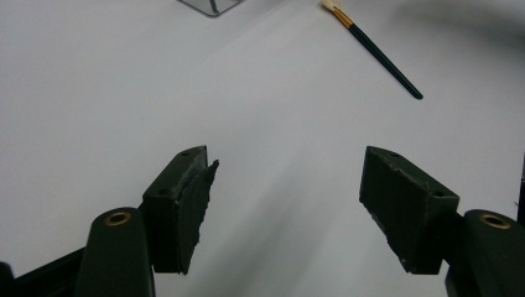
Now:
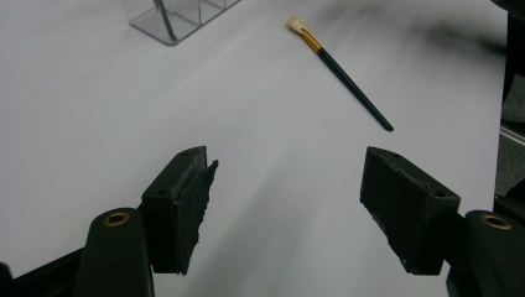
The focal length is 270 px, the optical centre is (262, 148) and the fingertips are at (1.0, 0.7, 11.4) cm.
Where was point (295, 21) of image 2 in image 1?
[328, 0]
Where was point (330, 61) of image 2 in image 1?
[361, 36]
